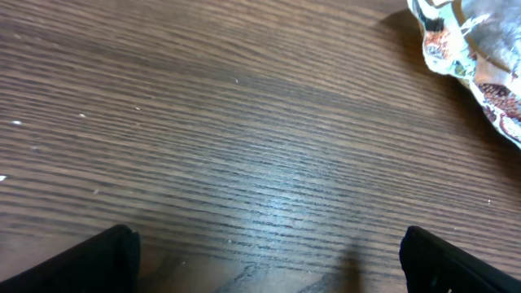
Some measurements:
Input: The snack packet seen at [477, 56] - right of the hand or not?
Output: Yes.
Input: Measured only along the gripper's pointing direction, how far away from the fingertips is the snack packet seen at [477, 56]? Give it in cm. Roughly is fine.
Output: 9
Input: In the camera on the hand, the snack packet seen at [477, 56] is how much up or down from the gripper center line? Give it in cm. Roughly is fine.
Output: 5 up
